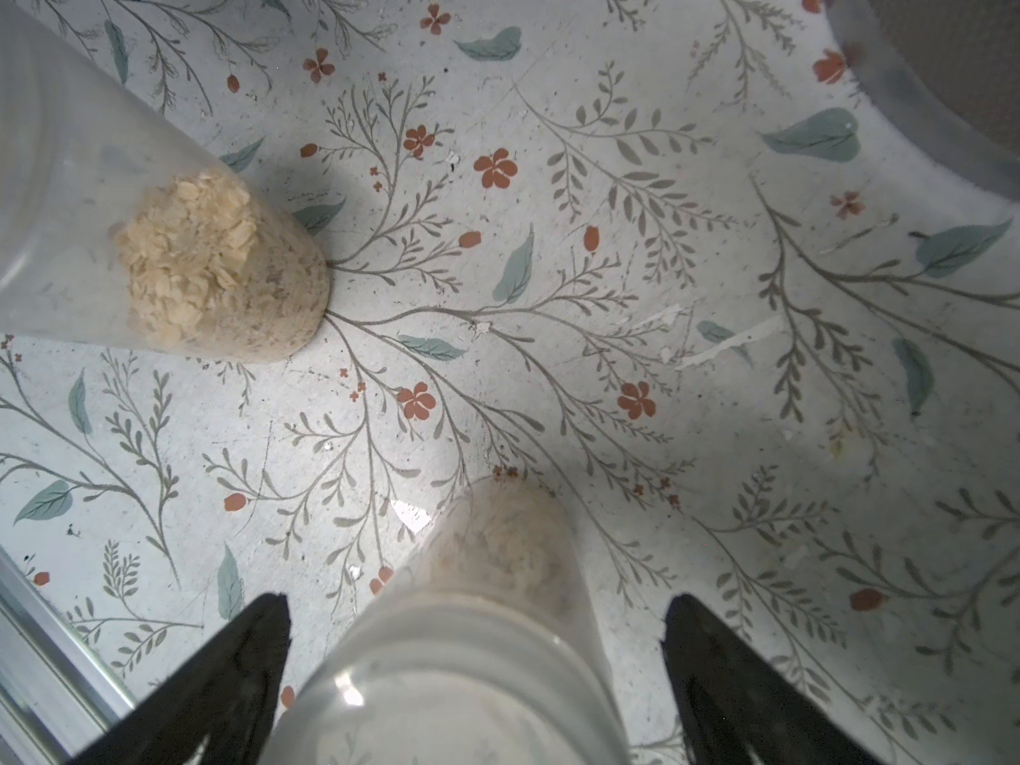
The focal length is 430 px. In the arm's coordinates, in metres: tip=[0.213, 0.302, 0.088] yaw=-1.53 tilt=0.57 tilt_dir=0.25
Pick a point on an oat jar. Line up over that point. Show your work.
Oat jar: pixel (72, 224)
Going straight down, the gripper lands at: (508, 531)
Offset right in the picture ≈ -0.085 m
Offset up in the picture ≈ 0.080 m
Picture right, in the arm's axes = (cos(yaw), sin(yaw)) = (cos(-1.53), sin(-1.53)) = (0.041, -0.999)
Picture up, in the arm's axes = (-sin(yaw), cos(yaw)) = (0.999, 0.041)
Move = offset right * picture right + offset up * picture up = -0.085 * (0.041, -0.999) + 0.080 * (0.999, 0.041) = (0.076, 0.088) m
New position = tip + move = (0.213, 0.302) + (0.076, 0.088) = (0.289, 0.390) m
Length of the move = sqrt(0.076^2 + 0.088^2) = 0.116 m
Lined up to begin with (within 0.02 m)? 0.116 >= 0.02, so no
